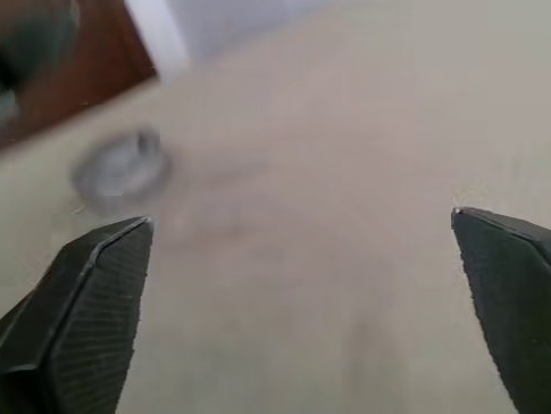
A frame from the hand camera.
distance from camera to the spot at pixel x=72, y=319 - 63 mm.
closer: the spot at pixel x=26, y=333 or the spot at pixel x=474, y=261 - The spot at pixel x=26, y=333.
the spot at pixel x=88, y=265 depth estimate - 70 mm.
